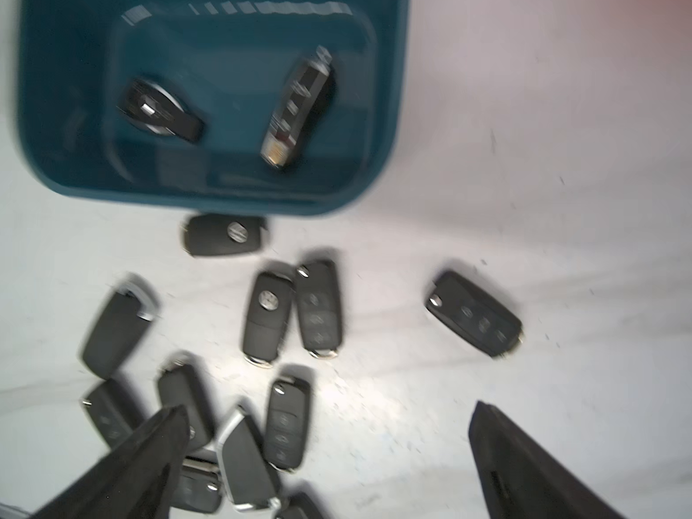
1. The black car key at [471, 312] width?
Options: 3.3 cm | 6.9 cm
3.3 cm
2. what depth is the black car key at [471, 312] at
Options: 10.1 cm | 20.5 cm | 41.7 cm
20.5 cm
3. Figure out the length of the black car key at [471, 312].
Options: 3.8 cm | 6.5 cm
6.5 cm
